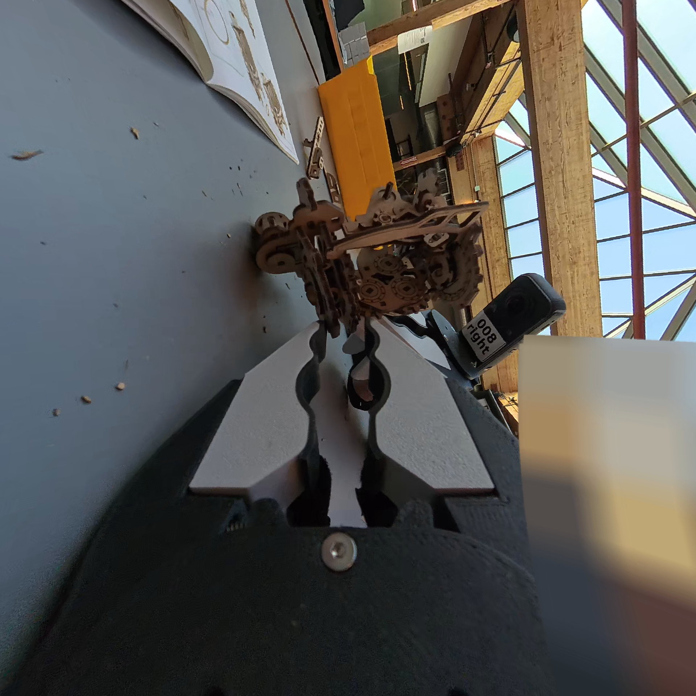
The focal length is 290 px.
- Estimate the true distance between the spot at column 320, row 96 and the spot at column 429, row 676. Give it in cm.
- 69.6 cm
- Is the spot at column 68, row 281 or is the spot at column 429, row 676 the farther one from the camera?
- the spot at column 68, row 281
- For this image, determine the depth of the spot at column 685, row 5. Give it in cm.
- 348.1 cm
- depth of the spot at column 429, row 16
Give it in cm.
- 348.4 cm
